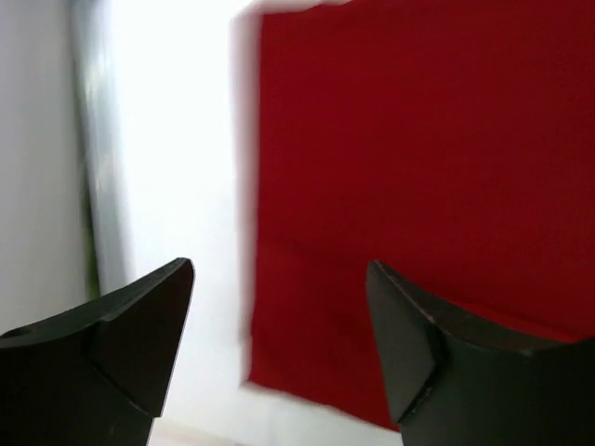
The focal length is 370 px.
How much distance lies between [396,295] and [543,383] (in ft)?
0.186

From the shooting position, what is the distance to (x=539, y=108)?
0.242 meters

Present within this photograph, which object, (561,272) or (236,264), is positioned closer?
(561,272)

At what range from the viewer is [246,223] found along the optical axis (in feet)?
1.113

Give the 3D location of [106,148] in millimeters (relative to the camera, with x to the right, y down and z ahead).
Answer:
(-195, -83, 385)

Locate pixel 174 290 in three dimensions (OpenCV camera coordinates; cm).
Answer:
(-4.1, 2.3, 12.9)

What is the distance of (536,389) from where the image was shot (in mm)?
50

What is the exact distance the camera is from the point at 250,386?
36.6 cm

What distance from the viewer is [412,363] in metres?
0.092

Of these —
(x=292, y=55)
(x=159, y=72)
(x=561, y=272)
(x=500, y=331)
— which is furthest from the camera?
(x=159, y=72)

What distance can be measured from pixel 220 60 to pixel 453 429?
326 mm

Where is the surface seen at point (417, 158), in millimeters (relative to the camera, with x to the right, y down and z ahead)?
(96, -51, 274)

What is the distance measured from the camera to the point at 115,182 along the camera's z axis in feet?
1.271

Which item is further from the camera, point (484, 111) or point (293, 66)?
point (293, 66)

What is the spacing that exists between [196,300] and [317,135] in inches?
8.10

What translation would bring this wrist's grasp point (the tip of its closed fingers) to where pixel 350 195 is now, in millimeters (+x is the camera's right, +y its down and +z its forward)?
(54, -42, 148)

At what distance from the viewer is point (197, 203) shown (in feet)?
1.164

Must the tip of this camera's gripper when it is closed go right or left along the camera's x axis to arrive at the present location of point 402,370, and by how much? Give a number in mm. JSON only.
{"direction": "right", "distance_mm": 36}

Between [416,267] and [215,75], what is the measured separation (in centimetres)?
24.0

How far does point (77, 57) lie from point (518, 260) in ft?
1.504

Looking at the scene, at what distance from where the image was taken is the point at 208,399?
0.388m

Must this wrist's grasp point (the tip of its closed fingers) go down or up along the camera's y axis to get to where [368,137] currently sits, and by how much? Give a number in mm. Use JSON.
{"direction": "up", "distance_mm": 87}

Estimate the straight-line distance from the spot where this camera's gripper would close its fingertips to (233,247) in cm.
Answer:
20.5

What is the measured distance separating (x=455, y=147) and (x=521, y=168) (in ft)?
0.151

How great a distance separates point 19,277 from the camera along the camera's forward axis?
1.391 ft

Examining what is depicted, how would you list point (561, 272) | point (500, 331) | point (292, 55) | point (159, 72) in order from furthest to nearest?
point (159, 72) > point (292, 55) > point (561, 272) > point (500, 331)

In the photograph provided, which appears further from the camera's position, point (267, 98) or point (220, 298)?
point (220, 298)
